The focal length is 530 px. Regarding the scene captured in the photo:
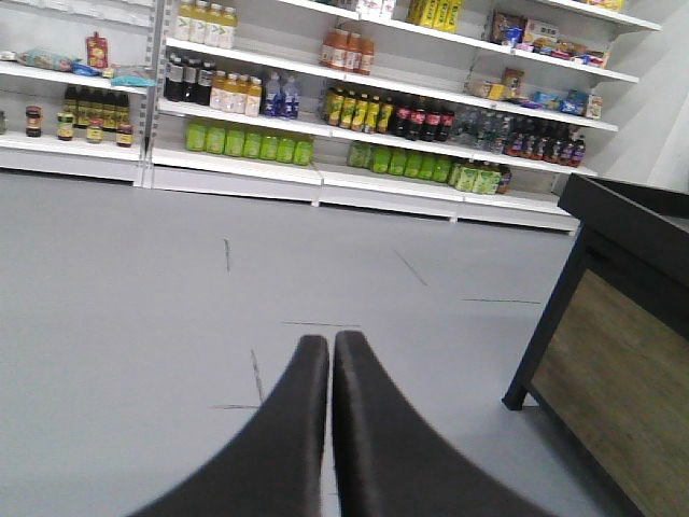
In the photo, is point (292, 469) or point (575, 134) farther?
point (575, 134)

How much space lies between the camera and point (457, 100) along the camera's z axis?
302.5 cm

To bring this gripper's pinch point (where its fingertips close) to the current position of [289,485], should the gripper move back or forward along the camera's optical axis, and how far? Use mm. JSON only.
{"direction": "back", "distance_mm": 56}

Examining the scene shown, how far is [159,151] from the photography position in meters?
2.759

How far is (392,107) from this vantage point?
3.038 meters

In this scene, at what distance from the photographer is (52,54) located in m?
2.542

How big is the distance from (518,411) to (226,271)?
114.0 centimetres

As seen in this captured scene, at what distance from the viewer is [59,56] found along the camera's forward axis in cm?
252.5

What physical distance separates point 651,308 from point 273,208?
1889 millimetres

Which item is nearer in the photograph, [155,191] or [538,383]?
[538,383]

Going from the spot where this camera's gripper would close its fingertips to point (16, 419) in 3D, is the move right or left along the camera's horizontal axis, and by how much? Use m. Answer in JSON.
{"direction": "left", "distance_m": 0.719}

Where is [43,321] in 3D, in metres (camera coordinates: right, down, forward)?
(-0.839, 0.252, 1.569)

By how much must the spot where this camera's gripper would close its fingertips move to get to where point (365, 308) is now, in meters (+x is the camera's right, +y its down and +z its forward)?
(0.130, 0.252, 1.922)

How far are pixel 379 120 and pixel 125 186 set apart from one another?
1.415 meters

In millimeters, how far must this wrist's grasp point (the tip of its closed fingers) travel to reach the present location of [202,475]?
56

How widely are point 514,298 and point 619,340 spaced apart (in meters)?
1.094

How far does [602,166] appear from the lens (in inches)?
138.43

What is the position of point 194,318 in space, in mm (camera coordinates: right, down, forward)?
(-448, 272, 1745)

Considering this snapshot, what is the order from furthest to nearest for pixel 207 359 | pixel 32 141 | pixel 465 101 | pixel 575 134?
pixel 575 134 > pixel 465 101 > pixel 32 141 > pixel 207 359

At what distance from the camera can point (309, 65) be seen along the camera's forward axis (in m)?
2.792

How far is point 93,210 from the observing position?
2306 millimetres

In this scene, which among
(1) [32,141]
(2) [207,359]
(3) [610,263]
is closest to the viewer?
(3) [610,263]

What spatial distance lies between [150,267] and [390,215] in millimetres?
1526

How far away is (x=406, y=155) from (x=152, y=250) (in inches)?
67.81

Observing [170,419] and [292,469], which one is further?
[170,419]

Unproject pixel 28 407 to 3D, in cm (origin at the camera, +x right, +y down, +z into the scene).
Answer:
(-71.5, 40.7, 127.0)

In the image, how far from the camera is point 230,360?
1590mm
